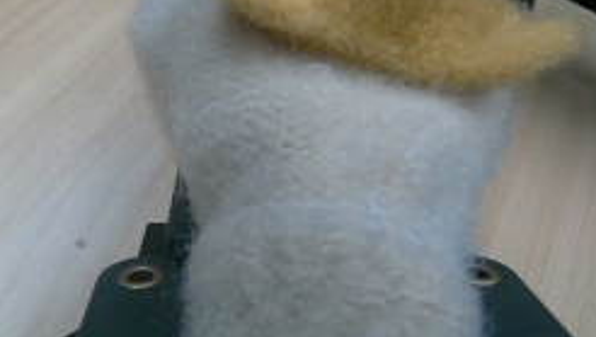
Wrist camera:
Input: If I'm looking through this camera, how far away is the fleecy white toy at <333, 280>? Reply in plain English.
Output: The depth is 0.06 m.
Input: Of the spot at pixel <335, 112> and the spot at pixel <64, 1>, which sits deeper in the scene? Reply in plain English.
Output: The spot at pixel <64, 1> lies farther out.
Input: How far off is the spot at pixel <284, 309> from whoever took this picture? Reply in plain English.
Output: It's about 0.06 m away.
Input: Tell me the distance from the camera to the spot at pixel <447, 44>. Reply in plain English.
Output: 0.08 m.
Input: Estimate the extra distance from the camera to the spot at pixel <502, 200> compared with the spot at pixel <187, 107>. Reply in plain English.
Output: The spot at pixel <502, 200> sits 0.20 m further back.
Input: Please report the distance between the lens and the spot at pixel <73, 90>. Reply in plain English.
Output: I'd estimate 0.25 m.
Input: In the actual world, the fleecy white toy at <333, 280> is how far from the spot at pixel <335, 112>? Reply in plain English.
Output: Somewhere around 0.02 m.
